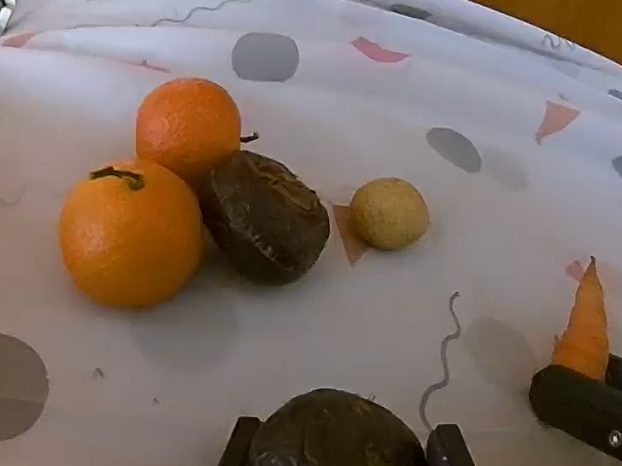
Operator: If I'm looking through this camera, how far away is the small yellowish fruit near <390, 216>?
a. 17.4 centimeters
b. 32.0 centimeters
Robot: a
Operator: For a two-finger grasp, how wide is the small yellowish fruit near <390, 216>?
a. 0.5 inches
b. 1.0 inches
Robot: b
